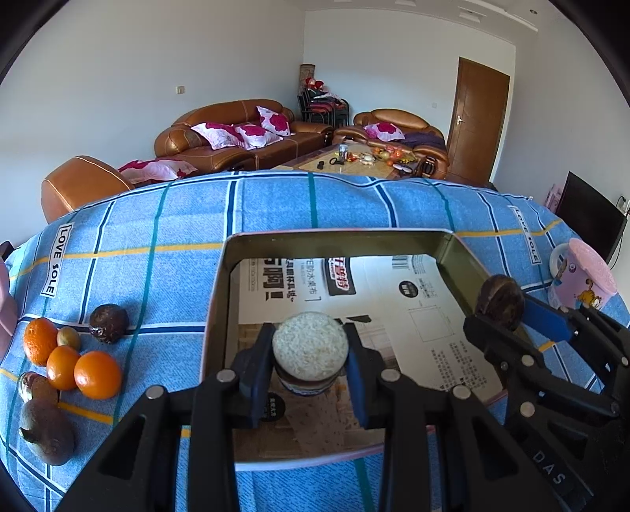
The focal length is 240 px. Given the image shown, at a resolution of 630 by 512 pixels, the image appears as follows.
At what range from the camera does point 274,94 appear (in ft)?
9.460

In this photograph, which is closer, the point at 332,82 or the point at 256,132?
the point at 256,132

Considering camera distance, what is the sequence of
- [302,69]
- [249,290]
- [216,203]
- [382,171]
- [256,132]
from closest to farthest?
[249,290], [216,203], [382,171], [256,132], [302,69]

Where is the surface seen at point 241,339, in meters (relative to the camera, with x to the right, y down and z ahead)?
(-0.046, 0.049, 0.159)

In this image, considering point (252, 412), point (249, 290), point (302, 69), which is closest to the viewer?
point (252, 412)

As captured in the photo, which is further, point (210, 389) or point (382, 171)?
point (382, 171)

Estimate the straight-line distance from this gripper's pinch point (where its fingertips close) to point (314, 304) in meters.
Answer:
0.053

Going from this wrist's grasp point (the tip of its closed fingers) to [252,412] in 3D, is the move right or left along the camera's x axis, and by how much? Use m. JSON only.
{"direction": "left", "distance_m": 0.017}

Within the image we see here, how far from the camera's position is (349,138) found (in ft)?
9.206

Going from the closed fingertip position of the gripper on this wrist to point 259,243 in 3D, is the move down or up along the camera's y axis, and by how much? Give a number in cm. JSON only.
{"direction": "up", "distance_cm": 5.5}

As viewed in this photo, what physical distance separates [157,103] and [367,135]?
250.5cm

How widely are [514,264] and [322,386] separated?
0.947 ft

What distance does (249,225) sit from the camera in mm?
213

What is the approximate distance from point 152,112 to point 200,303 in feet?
8.092

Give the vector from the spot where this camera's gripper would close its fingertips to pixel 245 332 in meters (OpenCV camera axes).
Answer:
(-0.044, 0.010, 0.033)

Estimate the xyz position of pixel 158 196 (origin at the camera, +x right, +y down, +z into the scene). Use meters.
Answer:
(-0.158, -0.077, 0.212)

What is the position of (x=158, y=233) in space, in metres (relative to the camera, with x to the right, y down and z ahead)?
(-0.144, -0.034, 0.199)

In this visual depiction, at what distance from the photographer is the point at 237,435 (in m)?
0.107

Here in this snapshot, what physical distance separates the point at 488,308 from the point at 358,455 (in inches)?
3.87

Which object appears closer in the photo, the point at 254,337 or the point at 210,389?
the point at 210,389

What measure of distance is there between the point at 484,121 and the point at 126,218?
447.7 cm

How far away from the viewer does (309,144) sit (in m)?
2.528

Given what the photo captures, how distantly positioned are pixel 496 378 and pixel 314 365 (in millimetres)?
152

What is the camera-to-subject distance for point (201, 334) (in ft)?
0.524

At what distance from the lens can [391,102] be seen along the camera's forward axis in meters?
3.018

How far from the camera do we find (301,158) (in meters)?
1.573

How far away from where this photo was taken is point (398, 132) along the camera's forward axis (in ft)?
8.780
